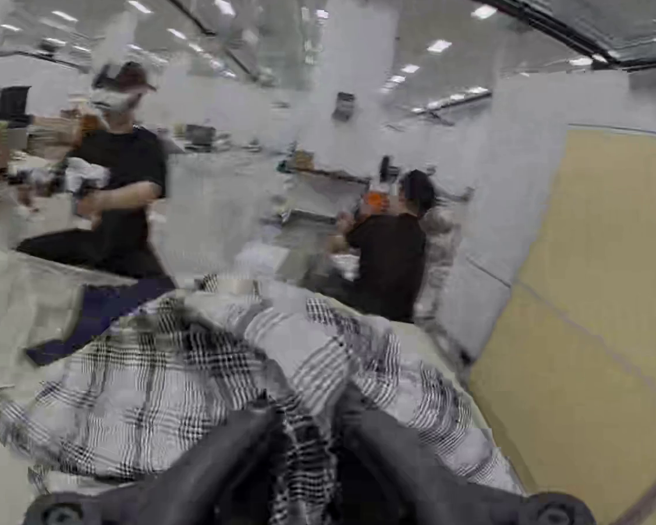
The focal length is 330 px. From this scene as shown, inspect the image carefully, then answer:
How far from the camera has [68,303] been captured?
829 mm

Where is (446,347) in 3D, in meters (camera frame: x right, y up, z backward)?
(0.786, -0.568, -2.070)

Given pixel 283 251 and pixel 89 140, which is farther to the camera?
pixel 283 251

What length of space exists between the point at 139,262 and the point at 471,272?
1874 millimetres

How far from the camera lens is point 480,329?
6.108 feet

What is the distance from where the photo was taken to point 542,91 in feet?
4.693

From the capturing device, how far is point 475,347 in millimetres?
1888

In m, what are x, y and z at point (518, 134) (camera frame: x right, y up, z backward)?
(1.134, 0.730, -1.641)

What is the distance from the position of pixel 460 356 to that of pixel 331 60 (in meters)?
3.887

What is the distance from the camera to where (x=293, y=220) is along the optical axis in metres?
4.430

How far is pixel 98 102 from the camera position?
94.8 centimetres

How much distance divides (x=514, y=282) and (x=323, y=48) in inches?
157.82

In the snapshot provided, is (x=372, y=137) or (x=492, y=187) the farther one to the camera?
(x=372, y=137)

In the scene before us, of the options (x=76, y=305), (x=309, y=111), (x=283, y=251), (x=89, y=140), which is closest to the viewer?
(x=76, y=305)

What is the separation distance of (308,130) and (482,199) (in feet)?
9.435

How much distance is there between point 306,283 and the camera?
170.7 cm

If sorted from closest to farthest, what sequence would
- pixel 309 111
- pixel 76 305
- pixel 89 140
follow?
pixel 76 305 → pixel 89 140 → pixel 309 111

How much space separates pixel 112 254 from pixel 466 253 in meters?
2.015

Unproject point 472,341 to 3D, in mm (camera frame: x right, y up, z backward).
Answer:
(904, -499, -1907)

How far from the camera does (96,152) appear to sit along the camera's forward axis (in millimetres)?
1054

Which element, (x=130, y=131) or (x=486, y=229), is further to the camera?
(x=486, y=229)

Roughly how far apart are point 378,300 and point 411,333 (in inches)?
11.67

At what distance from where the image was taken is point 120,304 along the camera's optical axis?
84.4cm
